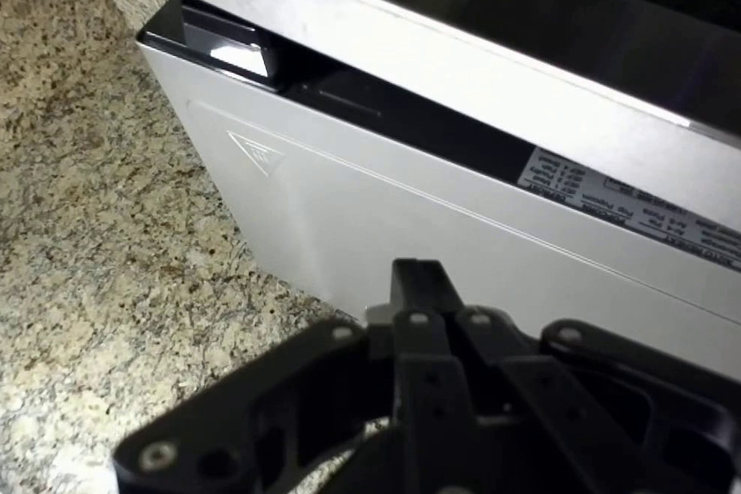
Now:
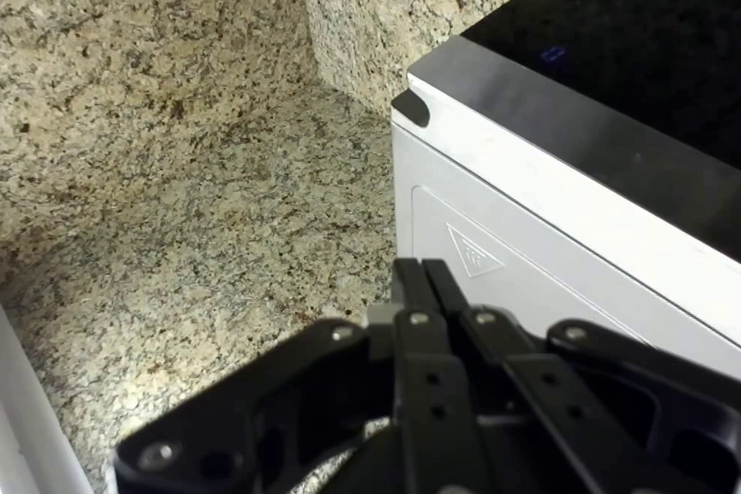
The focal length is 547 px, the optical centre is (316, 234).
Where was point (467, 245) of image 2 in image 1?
[251, 146]
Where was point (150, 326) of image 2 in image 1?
[15, 325]
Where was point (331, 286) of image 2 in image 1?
[190, 232]
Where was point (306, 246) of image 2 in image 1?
[156, 201]
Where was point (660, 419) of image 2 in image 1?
on the gripper
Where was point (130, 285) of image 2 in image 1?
out of view
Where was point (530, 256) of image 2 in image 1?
[295, 138]
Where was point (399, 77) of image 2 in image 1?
hidden
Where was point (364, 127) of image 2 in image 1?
hidden
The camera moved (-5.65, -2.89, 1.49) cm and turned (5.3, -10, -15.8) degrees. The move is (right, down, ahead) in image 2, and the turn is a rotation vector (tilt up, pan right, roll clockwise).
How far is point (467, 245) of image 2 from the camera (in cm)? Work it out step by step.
In image 1: (251, 146)
Lens distortion: small
Corrected for the turn = (251, 146) rotated by (-5.3, 10, 15.8) degrees = (365, 196)
Disparity in x = 365 − 467 = -102 px
Pixels from centre = 365 − 316 = 49 px
Depth = (focal length × move right − pixels from centre × move ahead) / disparity = (547 × (-5.65) − 49 × 1.49) / (-102) = (-3090.55 − 73.01) / (-102) = -3163.56 / (-102) = 31.0 cm
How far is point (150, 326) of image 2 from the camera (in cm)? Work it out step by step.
In image 1: (15, 325)
Lens distortion: small
Corrected for the turn = (15, 325) rotated by (-5.3, 10, 15.8) degrees = (107, 300)
Disparity in x = 107 − 150 = -43 px
Pixels from centre = 107 − 316 = -209 px
Depth = (focal length × move right − pixels from centre × move ahead) / disparity = (547 × (-5.65) − (-209) × 1.49) / (-43) = (-3090.55 − (-311.41)) / (-43) = -2779.14 / (-43) = 64.6 cm
